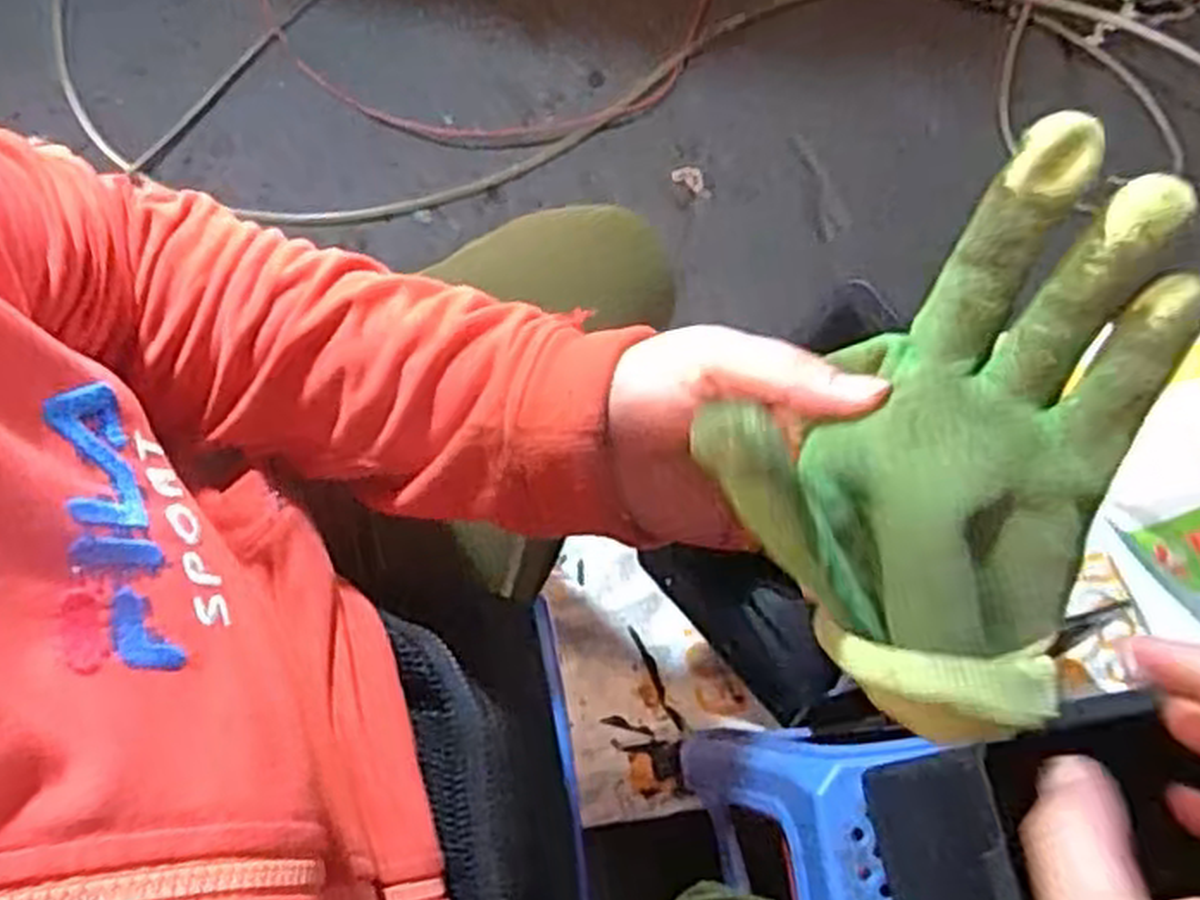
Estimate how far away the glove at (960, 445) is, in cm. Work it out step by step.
Edges: (765, 554), (1190, 186)
True span ≈ 15.3 cm
Span in the image = √((1190 - 765)² + (554 - 186)²) = 562 px
Focal length ≈ 990 px
Distance = focal length · true span / span in the image = 990 · 15.3 / 562 = 27.0 cm
